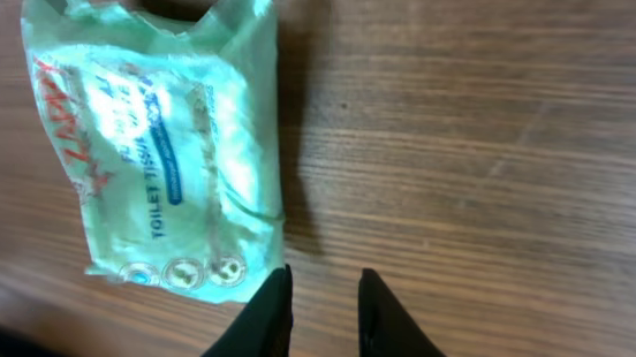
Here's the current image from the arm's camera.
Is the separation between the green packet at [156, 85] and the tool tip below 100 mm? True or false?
True
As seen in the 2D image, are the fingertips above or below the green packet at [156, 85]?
Below
